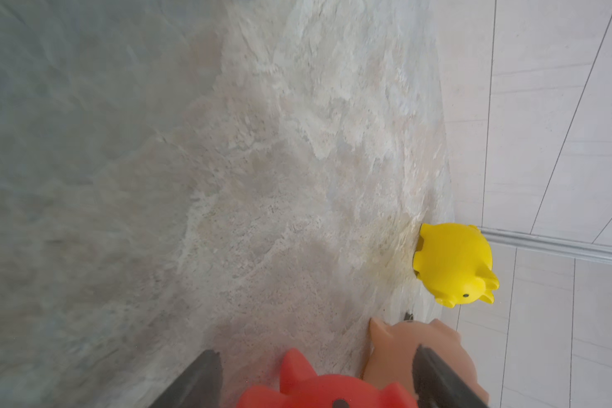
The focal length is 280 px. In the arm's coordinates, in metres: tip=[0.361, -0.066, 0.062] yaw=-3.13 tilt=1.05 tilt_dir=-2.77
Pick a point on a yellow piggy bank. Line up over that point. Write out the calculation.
Yellow piggy bank: pixel (452, 262)
Spot straight below the gripper: (223, 315)
Gap right in the image ≈ 0.339 m
Gap up in the image ≈ -0.077 m (as if seen from straight overhead; perspective puts the point's pixel above the landing spot)
Image right, in the arm's axes = (cos(yaw), sin(yaw)) = (cos(-3.13), sin(-3.13)) = (-1.000, -0.012)
Image up, in the arm's axes = (-sin(yaw), cos(yaw)) = (0.012, -1.000)
Move = gap right × image right + gap up × image up = 0.339 × (-1.000, -0.012) + (-0.077) × (0.012, -1.000) = (-0.340, 0.073) m
New position = tip + move = (0.361, -0.066) + (-0.340, 0.073) = (0.021, 0.007) m
Distance to move = √((-0.340)² + 0.073²) = 0.348 m
Lined up before the move (within 0.02 m)? 0.348 ≥ 0.02, so no
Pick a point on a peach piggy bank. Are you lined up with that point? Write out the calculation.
Peach piggy bank: pixel (396, 340)
Spot straight below the gripper: (223, 315)
Gap right in the image ≈ 0.172 m
Gap up in the image ≈ -0.100 m
Image right, in the arm's axes = (cos(yaw), sin(yaw)) = (cos(-3.13), sin(-3.13)) = (-1.000, -0.012)
Image up, in the arm's axes = (-sin(yaw), cos(yaw)) = (0.012, -1.000)
Move = gap right × image right + gap up × image up = 0.172 × (-1.000, -0.012) + (-0.100) × (0.012, -1.000) = (-0.173, 0.098) m
New position = tip + move = (0.361, -0.066) + (-0.173, 0.098) = (0.188, 0.032) m
Distance to move = √((-0.173)² + 0.098²) = 0.199 m
Lined up (within 0.02 m)? 0.199 ≥ 0.02, so no
